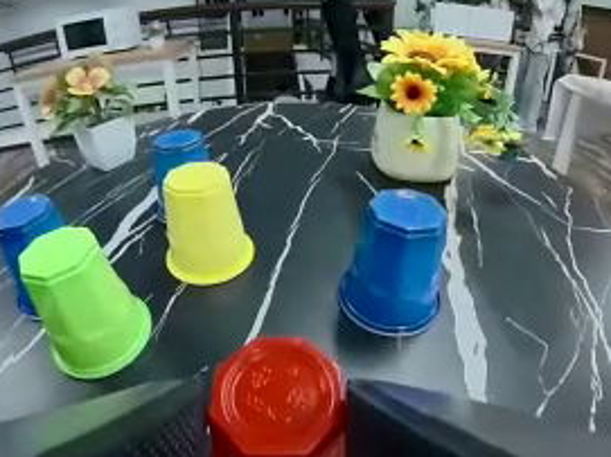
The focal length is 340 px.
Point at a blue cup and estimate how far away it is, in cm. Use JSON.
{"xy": [388, 293], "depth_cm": 20.6}
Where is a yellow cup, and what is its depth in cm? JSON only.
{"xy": [213, 248], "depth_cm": 25.6}
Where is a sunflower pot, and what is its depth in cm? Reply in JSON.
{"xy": [393, 154], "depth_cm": 38.3}
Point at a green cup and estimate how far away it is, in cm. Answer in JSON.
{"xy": [98, 325], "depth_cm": 18.5}
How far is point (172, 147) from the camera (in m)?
0.306
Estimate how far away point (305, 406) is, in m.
0.106
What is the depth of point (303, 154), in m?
0.467
